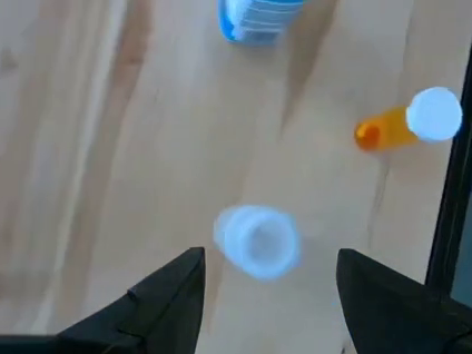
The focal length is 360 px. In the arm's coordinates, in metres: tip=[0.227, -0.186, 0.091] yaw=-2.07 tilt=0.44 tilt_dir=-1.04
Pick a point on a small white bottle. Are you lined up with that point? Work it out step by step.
Small white bottle: pixel (256, 237)
Spot straight below the gripper: (218, 239)
Offset right in the image ≈ 0.025 m
Offset up in the image ≈ 0.001 m
Image right, in the arm's axes = (cos(yaw), sin(yaw)) = (cos(-2.07), sin(-2.07)) = (-0.479, -0.878)
Image up, in the arm's axes = (-sin(yaw), cos(yaw)) = (0.878, -0.479)
Move = offset right * image right + offset up * image up = 0.025 * (-0.479, -0.878) + 0.001 * (0.878, -0.479) = (-0.011, -0.022) m
New position = tip + move = (0.227, -0.186) + (-0.011, -0.022) = (0.216, -0.208) m
Length of the move = sqrt((-0.011)^2 + (-0.022)^2) = 0.025 m
Lined up (within 0.02 m)? 0.025 >= 0.02, so no
